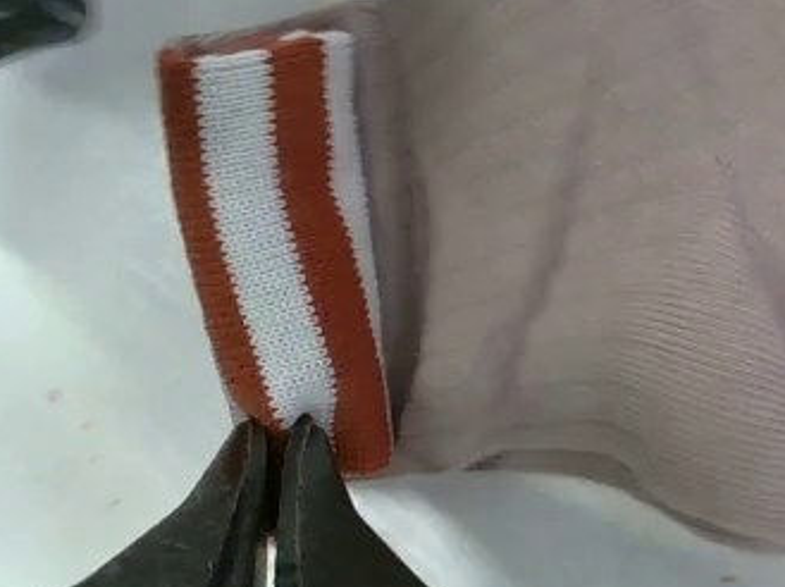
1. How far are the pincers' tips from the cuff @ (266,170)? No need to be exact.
4 cm
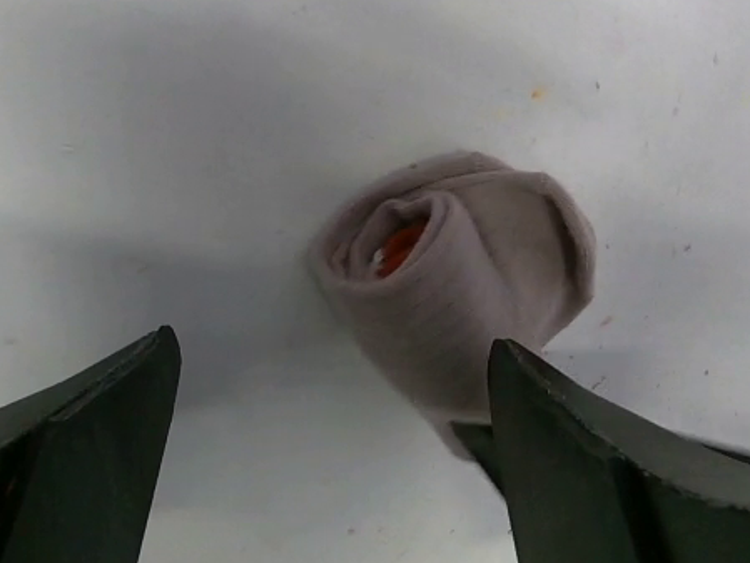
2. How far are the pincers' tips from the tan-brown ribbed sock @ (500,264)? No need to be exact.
6 cm
